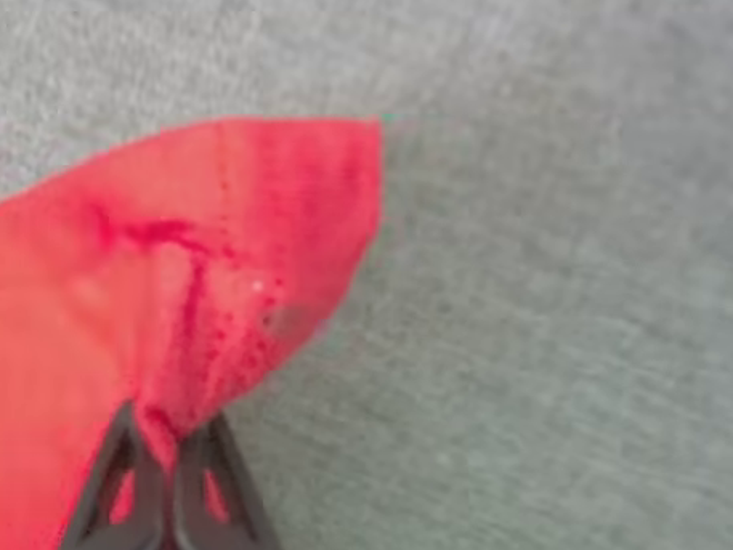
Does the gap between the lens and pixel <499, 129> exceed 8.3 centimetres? Yes.
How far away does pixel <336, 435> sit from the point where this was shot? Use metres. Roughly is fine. 0.13 metres, roughly.
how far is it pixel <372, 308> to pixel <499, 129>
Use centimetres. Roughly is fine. Best guess: 3 centimetres.
